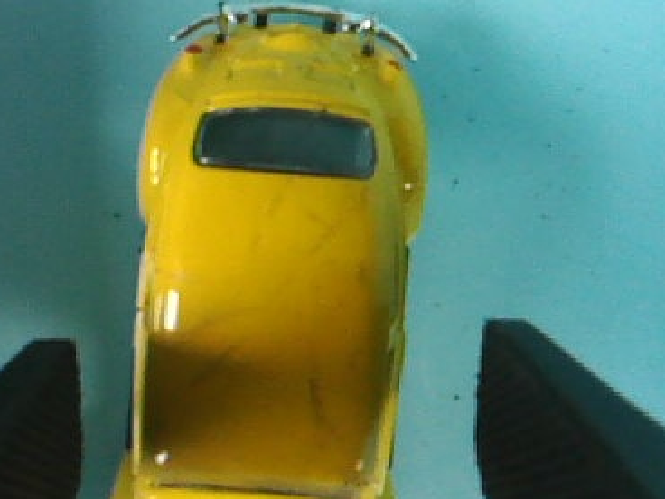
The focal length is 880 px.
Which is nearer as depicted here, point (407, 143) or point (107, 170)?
point (407, 143)

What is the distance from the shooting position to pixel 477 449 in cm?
12.3

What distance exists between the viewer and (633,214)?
0.519ft

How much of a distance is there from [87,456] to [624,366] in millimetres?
94

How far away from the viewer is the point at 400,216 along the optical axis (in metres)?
0.12

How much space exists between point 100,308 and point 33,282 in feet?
0.04

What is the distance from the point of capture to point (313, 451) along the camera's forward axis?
0.11m

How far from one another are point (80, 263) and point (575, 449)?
93mm

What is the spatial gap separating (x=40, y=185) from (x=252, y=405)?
0.208ft

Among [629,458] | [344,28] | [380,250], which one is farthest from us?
[344,28]

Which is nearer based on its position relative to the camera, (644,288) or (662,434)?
(662,434)

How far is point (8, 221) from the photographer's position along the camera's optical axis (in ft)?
0.50

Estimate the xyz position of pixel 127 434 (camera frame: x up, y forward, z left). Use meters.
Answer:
(-0.030, 0.147, 0.033)

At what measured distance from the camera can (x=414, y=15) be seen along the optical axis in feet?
0.50

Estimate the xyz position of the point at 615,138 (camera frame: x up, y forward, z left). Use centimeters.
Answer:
(2.0, 15.7, -5.0)

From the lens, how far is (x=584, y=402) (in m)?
0.09

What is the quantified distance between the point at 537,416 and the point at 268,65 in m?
0.06

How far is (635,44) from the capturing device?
0.510 ft

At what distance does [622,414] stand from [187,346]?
51 millimetres

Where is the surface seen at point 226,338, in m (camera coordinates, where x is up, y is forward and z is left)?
(-0.011, 0.112, 0.013)

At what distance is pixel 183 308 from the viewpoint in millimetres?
112

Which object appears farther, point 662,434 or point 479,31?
point 479,31

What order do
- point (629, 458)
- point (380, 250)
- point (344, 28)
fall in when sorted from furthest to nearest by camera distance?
1. point (344, 28)
2. point (380, 250)
3. point (629, 458)
